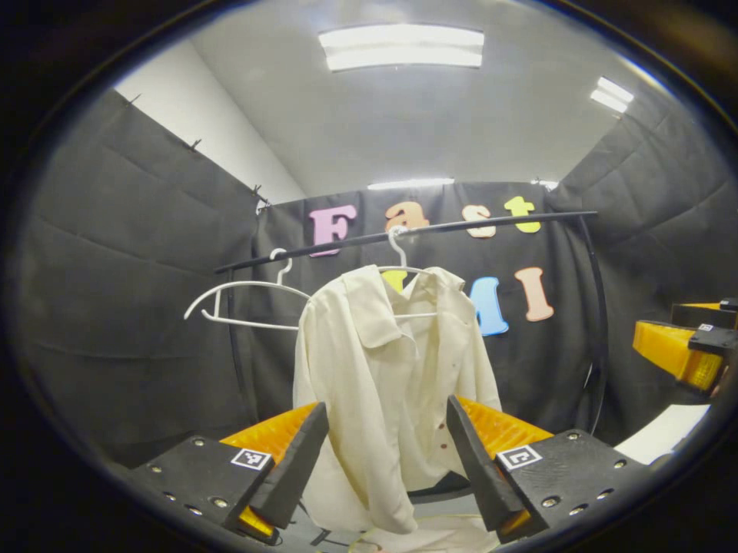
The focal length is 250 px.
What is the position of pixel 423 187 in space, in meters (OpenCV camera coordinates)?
(0.307, -0.582, 1.292)

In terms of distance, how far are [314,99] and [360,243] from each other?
1800mm

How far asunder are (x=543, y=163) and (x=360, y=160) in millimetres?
1847

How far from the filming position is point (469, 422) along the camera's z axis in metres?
0.102

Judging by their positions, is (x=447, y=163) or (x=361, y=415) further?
(x=447, y=163)

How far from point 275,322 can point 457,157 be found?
7.422 ft

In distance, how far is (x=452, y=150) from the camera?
1985mm

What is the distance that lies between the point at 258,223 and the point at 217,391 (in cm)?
113.3

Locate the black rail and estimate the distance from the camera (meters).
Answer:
(493, 222), 0.474 meters

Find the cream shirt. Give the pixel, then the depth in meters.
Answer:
(389, 384), 0.402 meters

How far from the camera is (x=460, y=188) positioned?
1.211 m

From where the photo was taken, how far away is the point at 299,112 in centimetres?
155.0

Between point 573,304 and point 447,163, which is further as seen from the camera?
point 447,163

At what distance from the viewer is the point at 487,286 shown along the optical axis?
996 mm

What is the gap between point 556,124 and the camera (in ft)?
3.923

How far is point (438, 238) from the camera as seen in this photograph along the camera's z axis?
116.6 centimetres

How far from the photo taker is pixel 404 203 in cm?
128.9

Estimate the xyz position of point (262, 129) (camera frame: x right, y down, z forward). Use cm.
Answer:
(-97.2, -148.5, 167.5)

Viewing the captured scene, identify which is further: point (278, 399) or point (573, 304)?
point (278, 399)
